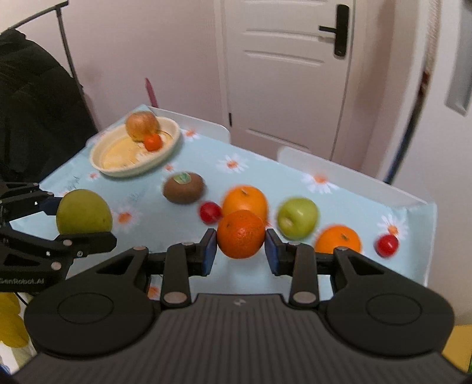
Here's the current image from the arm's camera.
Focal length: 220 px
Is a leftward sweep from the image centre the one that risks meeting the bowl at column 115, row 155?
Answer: Yes.
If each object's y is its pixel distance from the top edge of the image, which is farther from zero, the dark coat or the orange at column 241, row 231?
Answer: The orange.
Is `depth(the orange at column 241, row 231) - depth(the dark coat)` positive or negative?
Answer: Negative.
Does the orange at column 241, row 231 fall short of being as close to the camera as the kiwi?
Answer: No.
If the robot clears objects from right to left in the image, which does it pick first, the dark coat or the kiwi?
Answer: The kiwi.
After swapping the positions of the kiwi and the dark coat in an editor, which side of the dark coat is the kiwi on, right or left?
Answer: Left.
